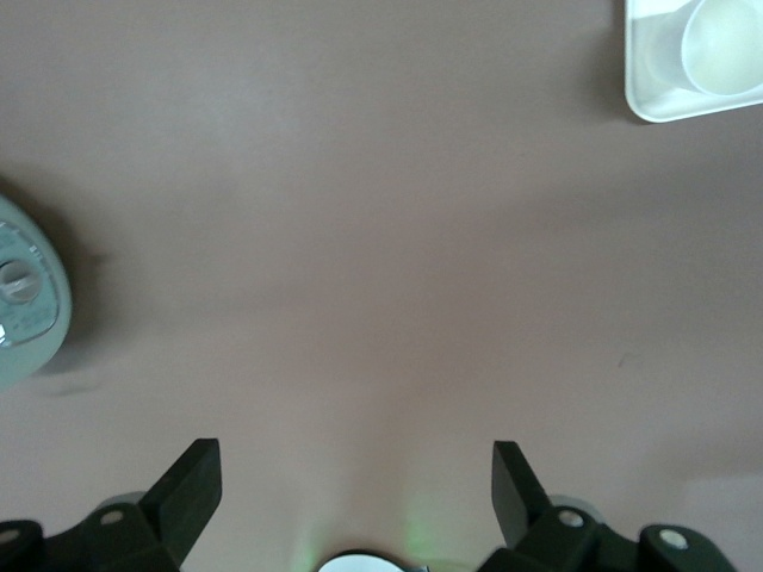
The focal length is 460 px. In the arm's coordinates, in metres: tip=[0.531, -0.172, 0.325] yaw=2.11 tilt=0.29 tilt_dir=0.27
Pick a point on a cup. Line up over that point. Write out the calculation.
Cup: at (706, 50)
Spot straight below the gripper: (399, 234)
Error right in the picture ≈ 0.260 m
Error up in the picture ≈ 0.160 m
Picture right, in the arm's axes = (cos(yaw), sin(yaw)) = (cos(2.11), sin(2.11)) = (-0.513, 0.858)
Picture up, in the arm's axes = (-sin(yaw), cos(yaw)) = (-0.858, -0.513)
Move = error right · picture right + error up · picture up = 0.260 · (-0.513, 0.858) + 0.160 · (-0.858, -0.513) = (-0.271, 0.141) m
Target = tip + move = (0.531, -0.172) + (-0.271, 0.141) = (0.260, -0.031) m
Distance to move = √((-0.271)² + 0.141²) = 0.305 m
Lined up already (within 0.02 m)? 0.305 ≥ 0.02, so no
